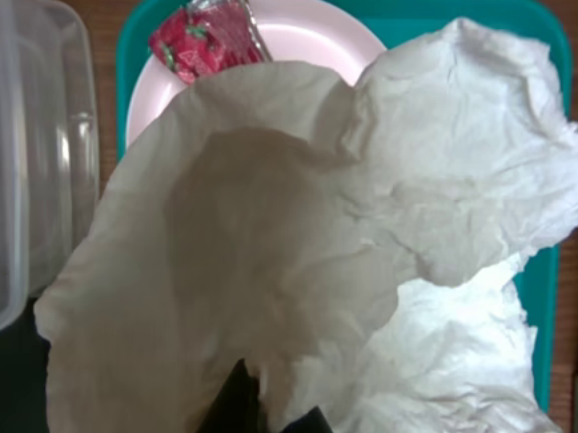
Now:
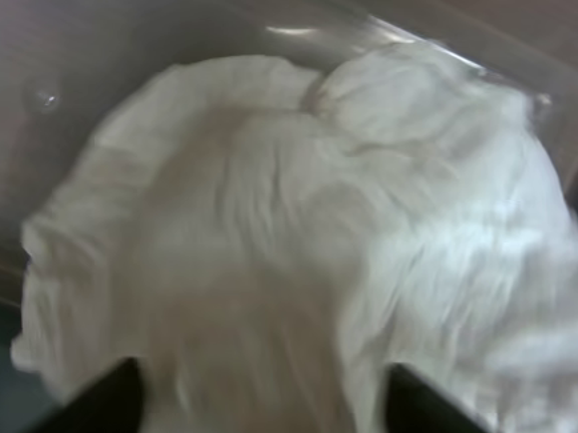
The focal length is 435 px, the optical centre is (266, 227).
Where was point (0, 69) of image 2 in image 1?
out of view
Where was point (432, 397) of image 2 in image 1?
on the gripper
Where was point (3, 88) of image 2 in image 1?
out of view
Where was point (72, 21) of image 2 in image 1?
out of view
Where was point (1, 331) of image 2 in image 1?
out of view
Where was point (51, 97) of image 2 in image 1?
out of view
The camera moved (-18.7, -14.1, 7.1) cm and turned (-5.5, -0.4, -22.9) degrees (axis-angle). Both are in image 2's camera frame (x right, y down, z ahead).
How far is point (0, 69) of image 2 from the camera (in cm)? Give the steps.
Match in image 1: out of view, so can't triangulate
Depth: about 18.7 cm
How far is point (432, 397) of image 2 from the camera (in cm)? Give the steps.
Match in image 1: it moves with the camera, so can't triangulate
Depth: about 7.5 cm
